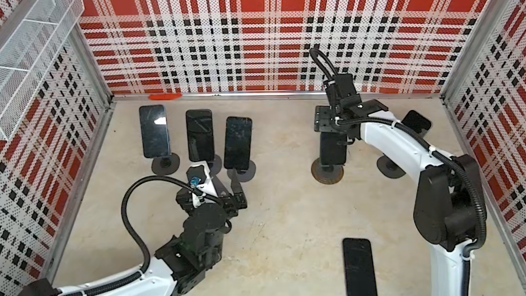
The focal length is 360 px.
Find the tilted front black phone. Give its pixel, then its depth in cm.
(360, 279), 84.3 cm
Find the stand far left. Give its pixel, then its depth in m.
(166, 165), 1.041 m
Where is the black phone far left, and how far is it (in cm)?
(150, 114), 99.4 cm
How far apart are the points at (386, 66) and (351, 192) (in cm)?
45.9
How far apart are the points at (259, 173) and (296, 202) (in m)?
0.141
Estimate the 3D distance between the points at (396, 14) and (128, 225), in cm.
90.2
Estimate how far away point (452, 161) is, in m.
0.564
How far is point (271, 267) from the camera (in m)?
0.877
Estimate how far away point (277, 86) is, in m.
1.286
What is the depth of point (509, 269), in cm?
86.6
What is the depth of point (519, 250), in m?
0.938
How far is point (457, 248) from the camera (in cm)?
57.0
